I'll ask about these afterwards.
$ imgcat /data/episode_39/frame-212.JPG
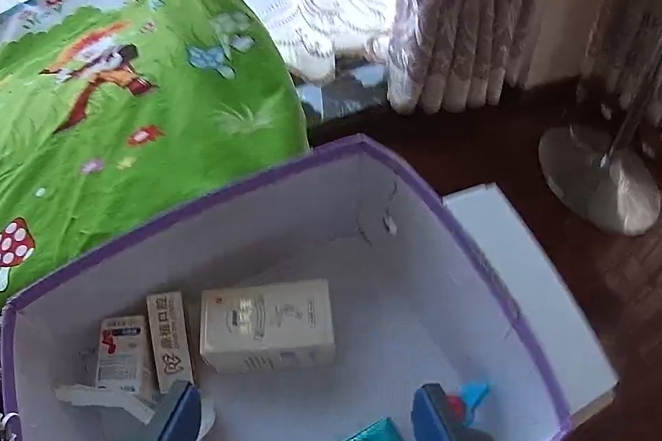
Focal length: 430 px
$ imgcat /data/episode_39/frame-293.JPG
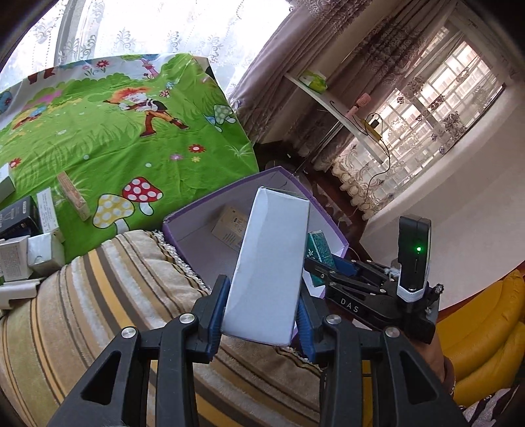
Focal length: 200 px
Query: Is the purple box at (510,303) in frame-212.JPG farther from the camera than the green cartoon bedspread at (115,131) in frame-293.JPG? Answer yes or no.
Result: No
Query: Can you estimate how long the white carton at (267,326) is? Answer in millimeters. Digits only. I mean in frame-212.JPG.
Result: 95
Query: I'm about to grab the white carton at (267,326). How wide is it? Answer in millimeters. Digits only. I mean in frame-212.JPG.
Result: 63
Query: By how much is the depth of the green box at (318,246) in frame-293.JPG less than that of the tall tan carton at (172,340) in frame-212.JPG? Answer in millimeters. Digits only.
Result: 76
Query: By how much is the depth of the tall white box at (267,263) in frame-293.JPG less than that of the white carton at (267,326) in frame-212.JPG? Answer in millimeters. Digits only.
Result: 198
